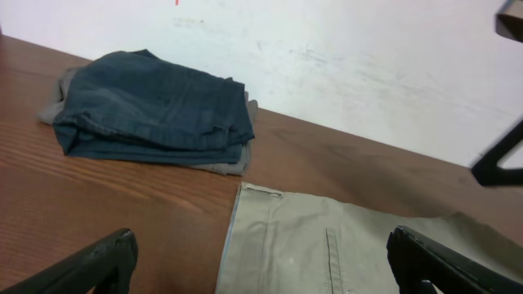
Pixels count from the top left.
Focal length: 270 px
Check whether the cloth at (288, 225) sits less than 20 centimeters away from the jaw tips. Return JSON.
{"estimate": false}
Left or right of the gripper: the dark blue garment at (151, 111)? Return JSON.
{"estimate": "left"}
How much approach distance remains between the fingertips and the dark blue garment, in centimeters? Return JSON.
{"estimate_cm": 29.4}
